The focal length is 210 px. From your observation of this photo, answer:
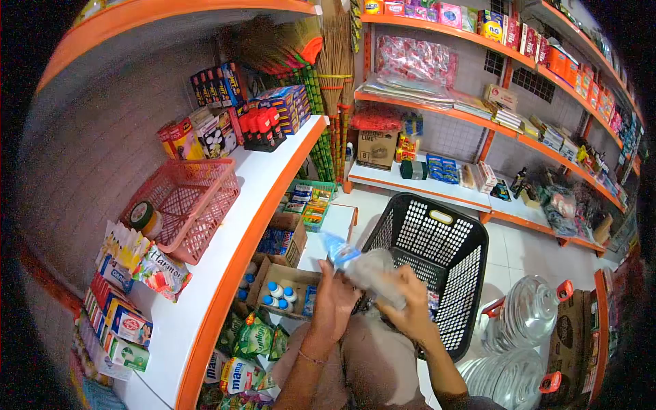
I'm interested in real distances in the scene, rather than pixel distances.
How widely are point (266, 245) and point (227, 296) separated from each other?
0.531 meters

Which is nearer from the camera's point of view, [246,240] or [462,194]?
[246,240]

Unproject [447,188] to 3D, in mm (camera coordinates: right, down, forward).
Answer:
(646, -112, 1074)

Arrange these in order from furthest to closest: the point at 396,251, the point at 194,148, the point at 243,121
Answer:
the point at 396,251 → the point at 243,121 → the point at 194,148

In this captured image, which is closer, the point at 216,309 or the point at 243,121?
the point at 216,309

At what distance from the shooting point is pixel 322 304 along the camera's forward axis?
0.284 m

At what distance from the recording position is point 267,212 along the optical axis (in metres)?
0.408

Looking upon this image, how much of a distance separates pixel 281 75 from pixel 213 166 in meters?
0.519

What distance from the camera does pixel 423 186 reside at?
1.071 metres

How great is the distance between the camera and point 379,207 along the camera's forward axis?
1.146 metres

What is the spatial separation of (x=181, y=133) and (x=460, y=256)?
1.092 meters

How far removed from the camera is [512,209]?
978 mm

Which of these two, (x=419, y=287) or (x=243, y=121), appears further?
(x=243, y=121)

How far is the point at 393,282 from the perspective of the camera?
0.923 ft

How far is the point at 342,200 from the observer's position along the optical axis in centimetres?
126.2

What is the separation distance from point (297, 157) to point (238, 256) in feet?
0.965

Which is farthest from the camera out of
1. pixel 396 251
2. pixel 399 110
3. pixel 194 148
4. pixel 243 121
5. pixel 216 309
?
pixel 399 110

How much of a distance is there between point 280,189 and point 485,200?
116.4 cm

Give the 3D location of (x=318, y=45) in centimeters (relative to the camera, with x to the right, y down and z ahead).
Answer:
(-6.7, -67.8, 67.8)

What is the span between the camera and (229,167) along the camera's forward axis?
1.149ft

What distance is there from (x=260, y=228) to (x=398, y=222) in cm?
67.6

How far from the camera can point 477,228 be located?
0.689m

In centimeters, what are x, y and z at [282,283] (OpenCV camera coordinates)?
(-20.1, 29.1, 75.7)
